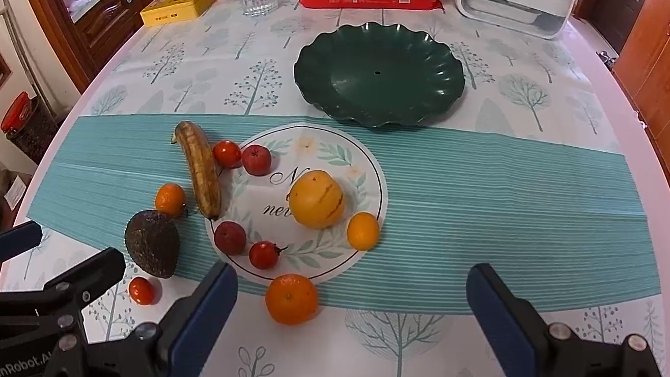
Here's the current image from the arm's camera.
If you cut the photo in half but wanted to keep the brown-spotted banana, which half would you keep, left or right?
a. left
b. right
a.
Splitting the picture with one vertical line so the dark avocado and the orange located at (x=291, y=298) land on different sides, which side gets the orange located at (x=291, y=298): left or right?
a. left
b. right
b.
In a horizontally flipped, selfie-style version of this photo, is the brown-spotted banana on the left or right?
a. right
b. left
a.
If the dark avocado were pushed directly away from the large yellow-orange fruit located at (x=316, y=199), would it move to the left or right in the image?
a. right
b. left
b.
